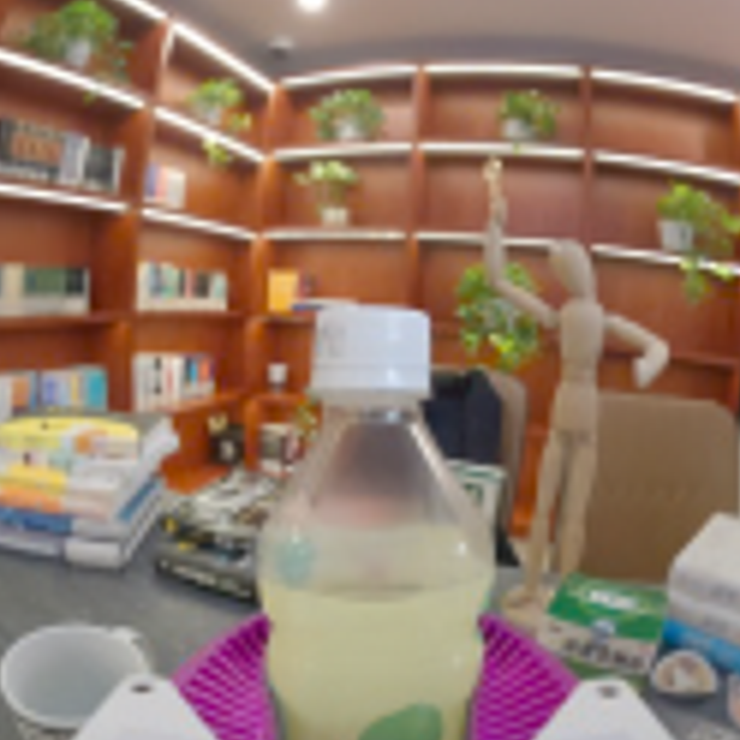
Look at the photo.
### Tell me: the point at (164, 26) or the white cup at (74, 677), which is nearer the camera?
the white cup at (74, 677)

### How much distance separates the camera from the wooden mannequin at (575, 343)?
approx. 0.38 m

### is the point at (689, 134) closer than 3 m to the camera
yep

